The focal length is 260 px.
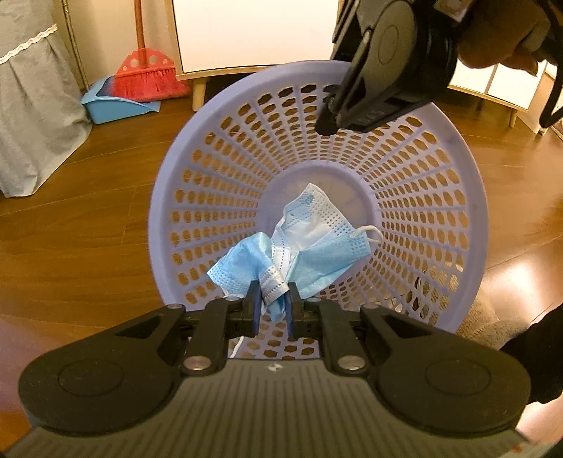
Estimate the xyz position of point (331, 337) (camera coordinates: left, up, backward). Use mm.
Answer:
(-16, -33, -73)

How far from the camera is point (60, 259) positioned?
14.96 inches

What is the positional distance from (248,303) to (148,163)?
560 mm

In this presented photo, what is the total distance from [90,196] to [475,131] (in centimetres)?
131.6

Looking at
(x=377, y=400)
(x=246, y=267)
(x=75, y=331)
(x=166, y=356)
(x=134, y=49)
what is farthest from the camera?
(x=134, y=49)

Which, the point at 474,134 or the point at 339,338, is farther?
the point at 474,134

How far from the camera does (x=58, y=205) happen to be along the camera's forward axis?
0.461 m

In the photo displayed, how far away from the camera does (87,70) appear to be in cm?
60.5

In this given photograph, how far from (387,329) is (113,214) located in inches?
20.86

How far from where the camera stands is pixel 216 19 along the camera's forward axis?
0.472 m

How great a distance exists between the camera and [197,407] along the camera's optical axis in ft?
0.145

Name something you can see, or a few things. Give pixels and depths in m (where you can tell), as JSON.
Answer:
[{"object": "lilac basket", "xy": [176, 183]}, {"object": "blue dustpan", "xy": [113, 106], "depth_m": 0.612}, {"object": "red broom", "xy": [148, 78], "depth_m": 0.644}, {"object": "crumpled blue face mask", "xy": [303, 243]}]

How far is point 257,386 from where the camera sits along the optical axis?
0.053 m

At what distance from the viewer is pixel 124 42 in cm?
63.4

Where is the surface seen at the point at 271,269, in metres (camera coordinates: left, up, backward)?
(0.004, -0.022, -0.133)

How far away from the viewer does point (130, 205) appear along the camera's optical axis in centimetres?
47.0

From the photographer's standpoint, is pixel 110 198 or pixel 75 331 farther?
pixel 110 198
